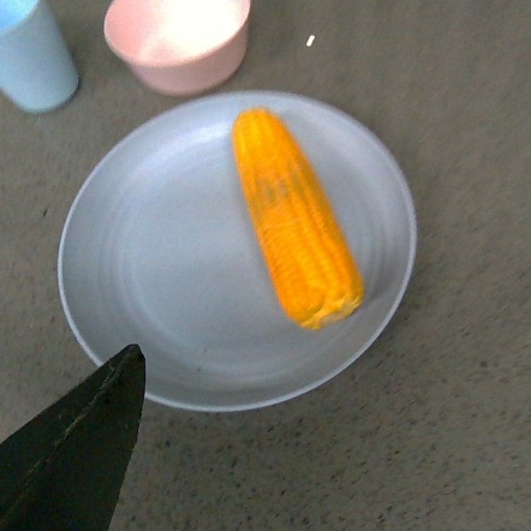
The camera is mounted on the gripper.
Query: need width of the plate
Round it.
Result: 22 cm
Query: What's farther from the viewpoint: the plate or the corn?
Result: the plate
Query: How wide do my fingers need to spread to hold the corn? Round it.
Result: 5 cm
